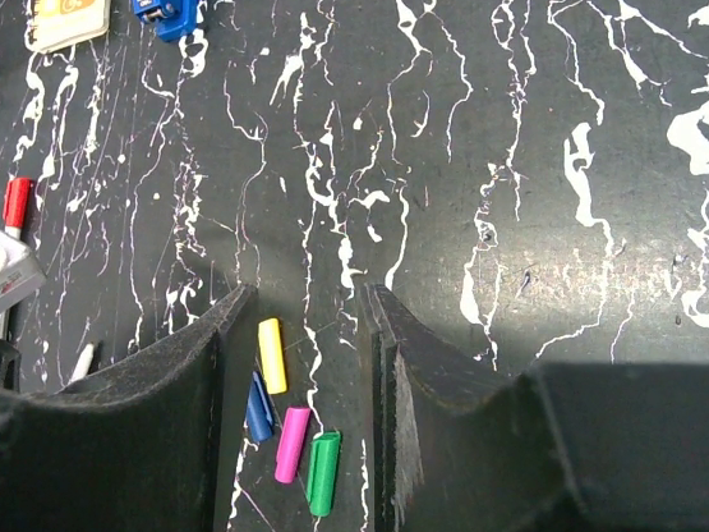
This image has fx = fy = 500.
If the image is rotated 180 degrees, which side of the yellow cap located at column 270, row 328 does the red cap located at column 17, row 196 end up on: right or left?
Right.

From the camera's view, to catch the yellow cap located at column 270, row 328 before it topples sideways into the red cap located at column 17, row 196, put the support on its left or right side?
Left.

